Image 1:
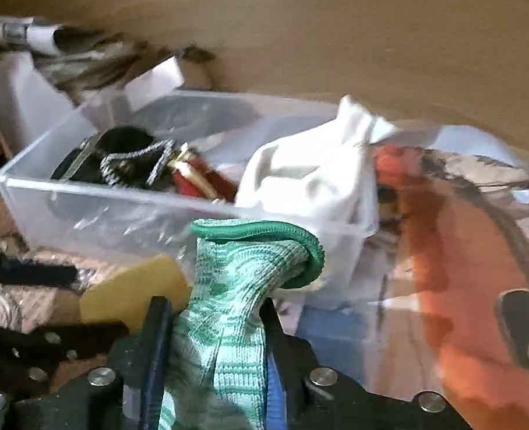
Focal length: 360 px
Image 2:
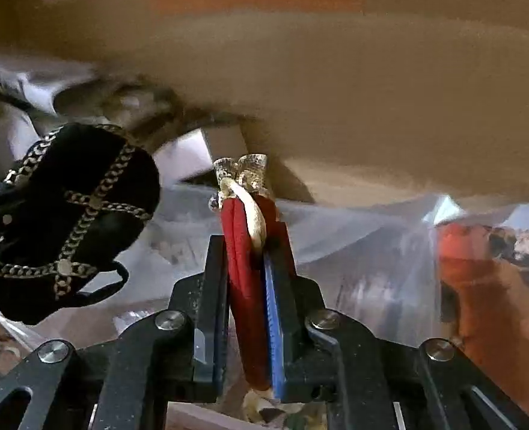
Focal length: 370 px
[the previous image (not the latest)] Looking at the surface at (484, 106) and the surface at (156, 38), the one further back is the surface at (156, 38).
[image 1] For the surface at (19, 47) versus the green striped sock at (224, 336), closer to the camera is the green striped sock at (224, 336).
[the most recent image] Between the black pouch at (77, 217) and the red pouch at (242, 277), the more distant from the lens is the black pouch.
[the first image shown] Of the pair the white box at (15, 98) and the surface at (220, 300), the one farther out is the white box at (15, 98).
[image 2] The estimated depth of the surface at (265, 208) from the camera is 12.0 cm.
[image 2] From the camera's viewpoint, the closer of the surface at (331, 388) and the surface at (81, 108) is the surface at (331, 388).
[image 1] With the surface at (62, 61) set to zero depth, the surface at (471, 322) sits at -11.5 cm.
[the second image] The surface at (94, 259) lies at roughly 16.7 cm from the camera.
